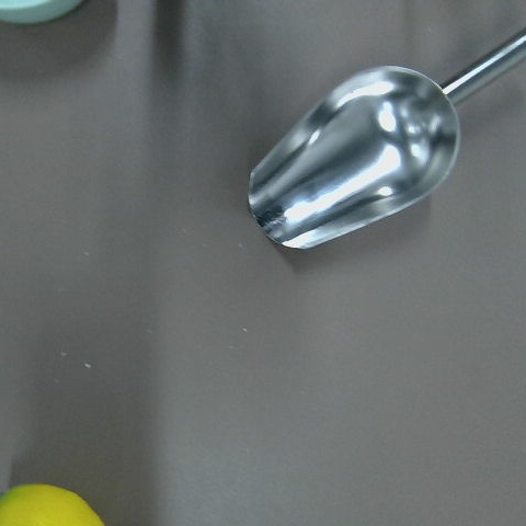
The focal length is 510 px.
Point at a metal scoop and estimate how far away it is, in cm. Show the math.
Location: (353, 158)
Endpoints: (378, 68), (430, 192)
Span in the image = sqrt((430 - 378)**2 + (192 - 68)**2) = 134 px
True span ~ 9.4 cm
Depth = focal length * true span / span in the image = 510 * 9.4 / 134 = 35.8 cm
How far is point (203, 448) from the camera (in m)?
0.36
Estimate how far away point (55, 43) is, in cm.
39.4
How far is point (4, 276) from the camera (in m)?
0.38
